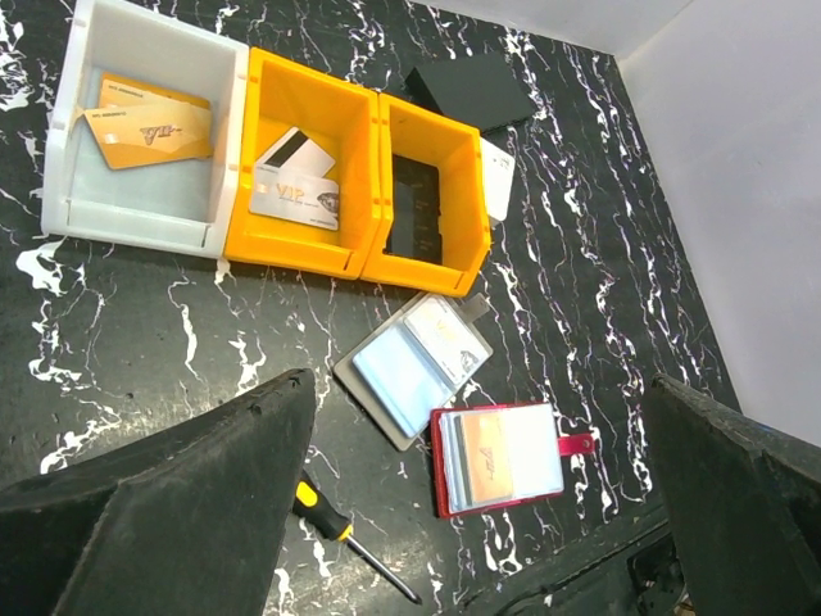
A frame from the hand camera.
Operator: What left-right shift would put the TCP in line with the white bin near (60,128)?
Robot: Left by 0.290 m.
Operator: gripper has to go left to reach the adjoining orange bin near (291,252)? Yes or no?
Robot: Yes.
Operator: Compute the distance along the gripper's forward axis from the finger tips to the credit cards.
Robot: 0.171 m.
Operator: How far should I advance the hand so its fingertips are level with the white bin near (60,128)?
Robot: 0.256 m.
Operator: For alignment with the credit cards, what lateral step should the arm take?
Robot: Right by 0.013 m.
